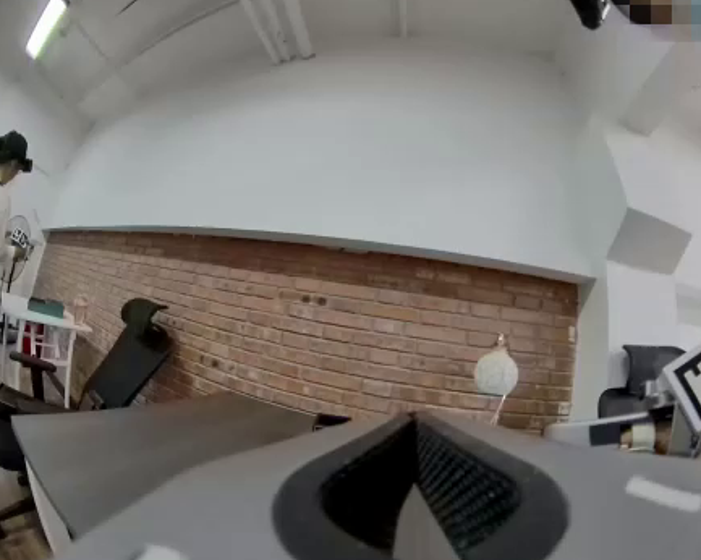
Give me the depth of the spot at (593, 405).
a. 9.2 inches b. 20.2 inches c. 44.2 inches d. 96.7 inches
b
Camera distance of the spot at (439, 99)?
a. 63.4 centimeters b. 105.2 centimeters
b
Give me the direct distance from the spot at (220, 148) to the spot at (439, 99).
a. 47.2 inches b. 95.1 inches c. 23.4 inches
a
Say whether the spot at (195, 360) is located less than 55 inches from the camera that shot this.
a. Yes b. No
a
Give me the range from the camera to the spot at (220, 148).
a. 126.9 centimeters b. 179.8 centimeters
a
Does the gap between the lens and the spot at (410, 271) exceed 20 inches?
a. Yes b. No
a
